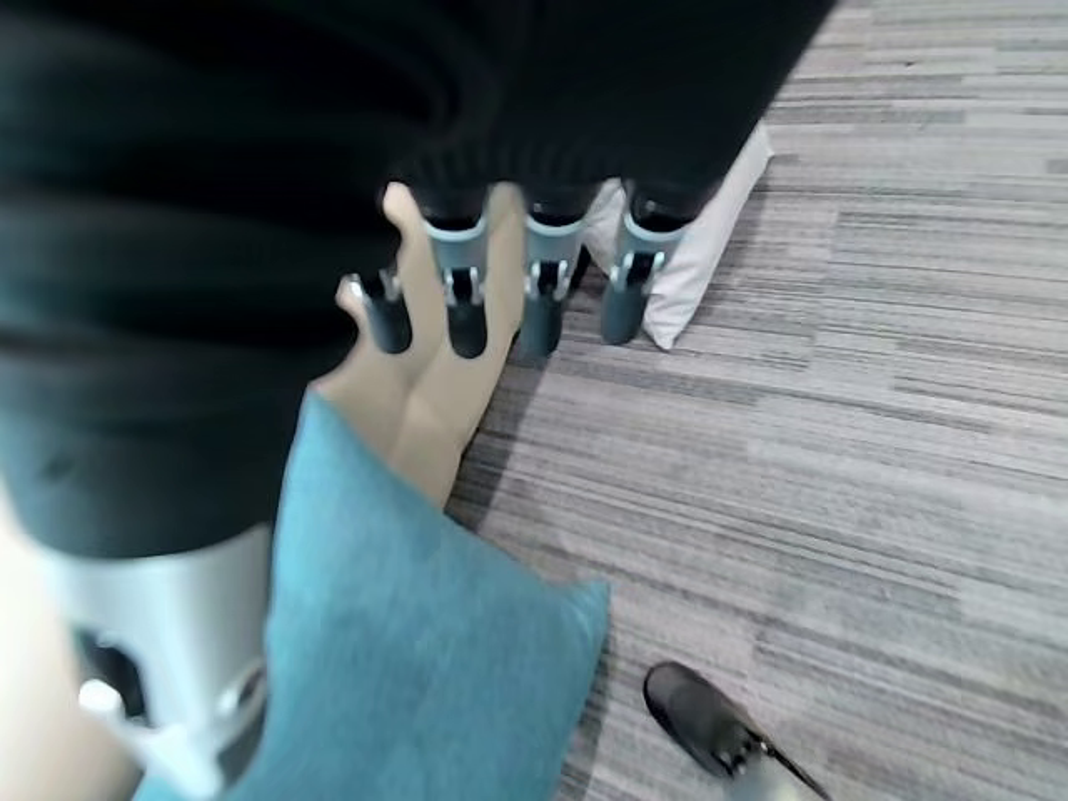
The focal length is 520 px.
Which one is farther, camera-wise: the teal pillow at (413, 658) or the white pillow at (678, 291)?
the white pillow
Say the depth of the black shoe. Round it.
50 centimetres
